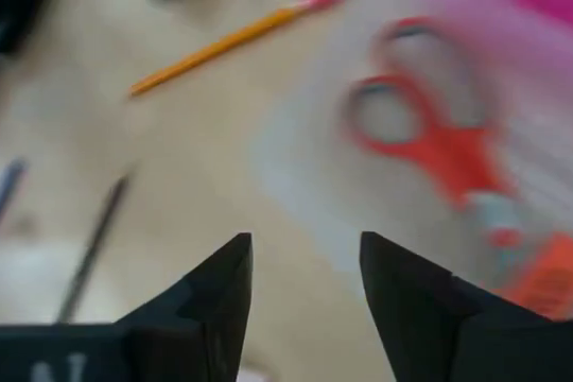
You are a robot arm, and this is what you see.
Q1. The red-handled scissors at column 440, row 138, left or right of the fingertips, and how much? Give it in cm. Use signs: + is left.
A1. -7.2

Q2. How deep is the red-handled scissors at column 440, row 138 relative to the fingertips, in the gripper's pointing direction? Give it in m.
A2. 0.076

